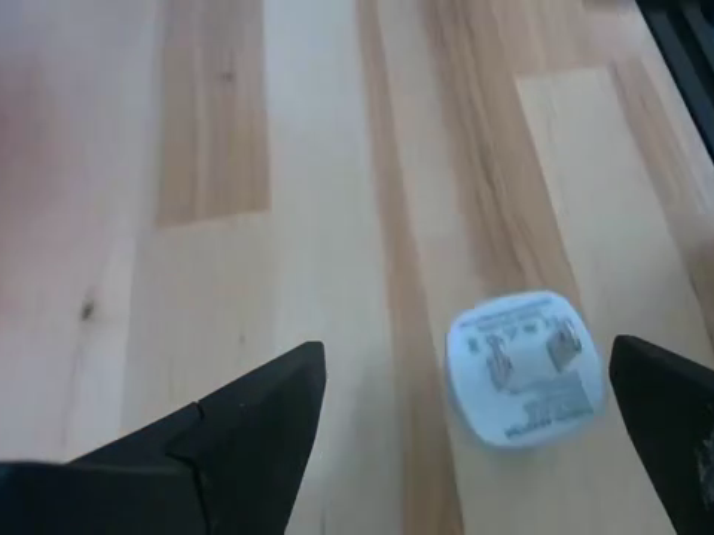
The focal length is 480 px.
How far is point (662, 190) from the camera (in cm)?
15.0
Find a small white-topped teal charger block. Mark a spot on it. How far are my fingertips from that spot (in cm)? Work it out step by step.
Where the fingertips would meet: pixel (474, 356), depth ≈ 11.0 cm
Small white-topped teal charger block: pixel (524, 366), depth ≈ 9.5 cm
Ahead = object depth − fingertip depth = 9.5 − 11.0 = -1.5 cm
Right of the fingertips ≈ 0.8 cm
Down from the fingertips ≈ 0.0 cm
Straight-line distance = √(ahead² + right² + down²) = √((-1.5)² + 0.8² + 0.0²) = 1.7 cm
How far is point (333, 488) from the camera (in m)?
0.121
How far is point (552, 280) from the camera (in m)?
0.140
